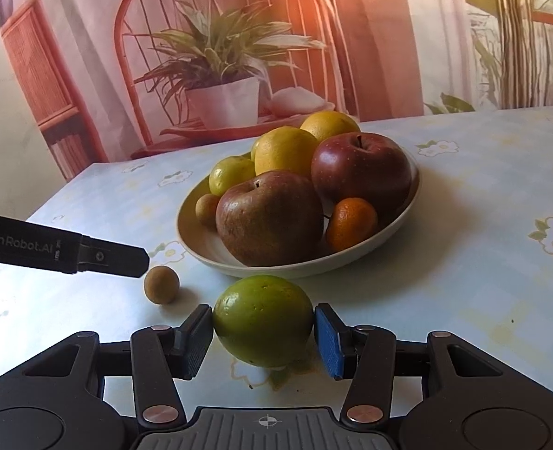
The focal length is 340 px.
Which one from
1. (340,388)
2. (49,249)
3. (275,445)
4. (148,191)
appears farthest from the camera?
(148,191)

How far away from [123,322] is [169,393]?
0.18m

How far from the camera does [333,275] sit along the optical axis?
21.2 centimetres

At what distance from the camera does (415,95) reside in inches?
19.34

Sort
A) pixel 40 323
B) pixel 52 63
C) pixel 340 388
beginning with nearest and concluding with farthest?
1. pixel 340 388
2. pixel 40 323
3. pixel 52 63

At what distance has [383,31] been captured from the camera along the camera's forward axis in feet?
1.45

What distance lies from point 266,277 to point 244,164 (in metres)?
0.17

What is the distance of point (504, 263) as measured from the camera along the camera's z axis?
0.18m

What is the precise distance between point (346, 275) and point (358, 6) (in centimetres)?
41.5

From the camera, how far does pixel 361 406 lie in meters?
0.06

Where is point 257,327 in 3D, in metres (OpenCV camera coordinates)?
(-0.007, 0.037, 0.123)

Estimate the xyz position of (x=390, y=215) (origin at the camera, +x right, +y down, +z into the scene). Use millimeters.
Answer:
(74, -6, 219)

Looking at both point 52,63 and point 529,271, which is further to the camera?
point 52,63

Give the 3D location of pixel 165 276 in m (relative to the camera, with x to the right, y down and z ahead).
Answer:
(-0.074, 0.034, 0.222)

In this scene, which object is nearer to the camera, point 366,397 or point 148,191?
point 366,397

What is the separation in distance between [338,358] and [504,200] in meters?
0.21

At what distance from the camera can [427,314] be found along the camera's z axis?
16.9 centimetres

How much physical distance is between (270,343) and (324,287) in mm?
87

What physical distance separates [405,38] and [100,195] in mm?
501

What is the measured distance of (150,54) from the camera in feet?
1.75

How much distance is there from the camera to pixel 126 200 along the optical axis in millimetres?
404

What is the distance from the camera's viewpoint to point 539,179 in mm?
229
